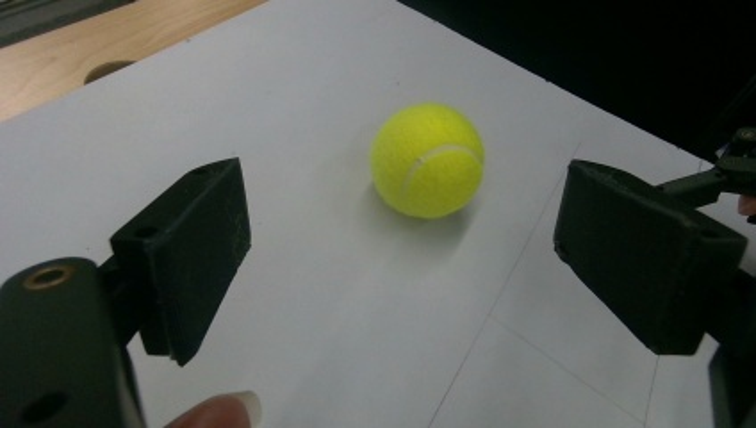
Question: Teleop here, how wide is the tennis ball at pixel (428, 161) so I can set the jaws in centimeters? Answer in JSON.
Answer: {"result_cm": 6.1}

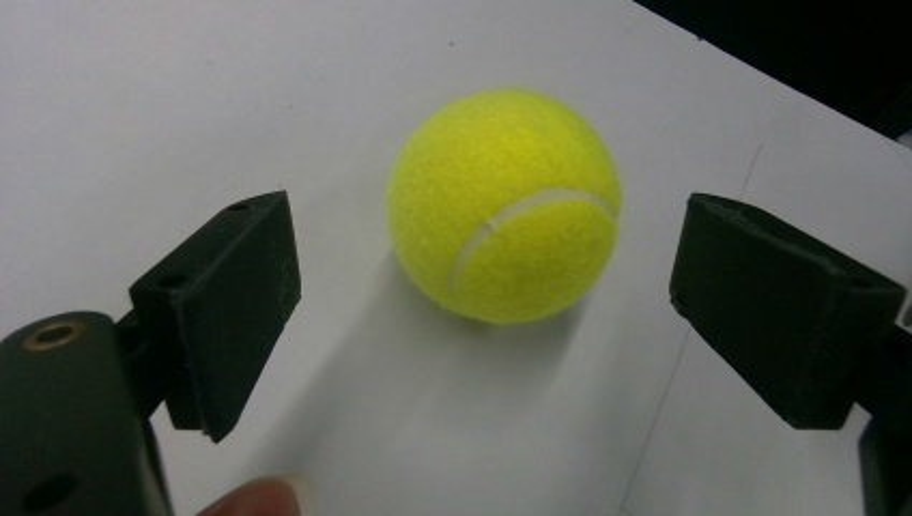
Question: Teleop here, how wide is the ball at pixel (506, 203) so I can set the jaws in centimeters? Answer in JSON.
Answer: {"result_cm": 6.1}

